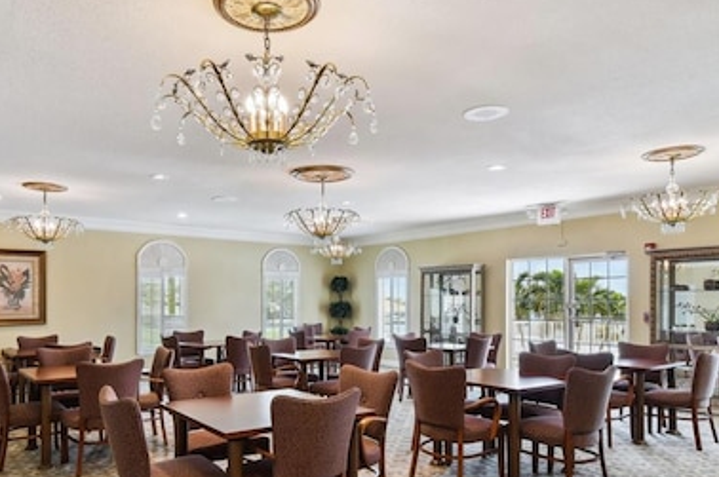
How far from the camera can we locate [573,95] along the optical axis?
443 centimetres

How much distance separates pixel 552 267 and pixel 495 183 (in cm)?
288

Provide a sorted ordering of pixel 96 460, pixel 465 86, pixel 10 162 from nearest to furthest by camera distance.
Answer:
1. pixel 465 86
2. pixel 96 460
3. pixel 10 162

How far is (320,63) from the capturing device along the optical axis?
3.72m

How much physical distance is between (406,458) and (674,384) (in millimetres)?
3765

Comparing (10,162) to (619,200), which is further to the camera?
(619,200)

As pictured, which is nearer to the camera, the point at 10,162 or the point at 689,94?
the point at 689,94

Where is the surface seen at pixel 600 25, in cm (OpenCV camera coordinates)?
(122, -108, 332)

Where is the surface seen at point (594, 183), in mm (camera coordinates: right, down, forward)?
(2788, -642, 7650)

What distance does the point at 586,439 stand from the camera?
4457 millimetres

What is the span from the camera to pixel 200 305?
37.2ft

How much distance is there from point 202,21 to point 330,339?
7.52 m

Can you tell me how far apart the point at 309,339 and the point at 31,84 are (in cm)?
679

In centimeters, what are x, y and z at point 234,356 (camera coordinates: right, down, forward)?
(-169, 159, 809)

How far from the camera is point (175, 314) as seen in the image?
1104cm

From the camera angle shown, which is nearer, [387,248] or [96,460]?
[96,460]

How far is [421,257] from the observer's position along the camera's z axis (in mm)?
11885

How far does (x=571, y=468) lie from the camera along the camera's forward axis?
4.33 meters

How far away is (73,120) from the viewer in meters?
4.72

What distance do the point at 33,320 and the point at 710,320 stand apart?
32.0 ft

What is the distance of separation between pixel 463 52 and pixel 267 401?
8.11 ft

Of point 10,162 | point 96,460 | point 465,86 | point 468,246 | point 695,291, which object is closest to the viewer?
point 465,86

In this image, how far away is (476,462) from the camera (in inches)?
209
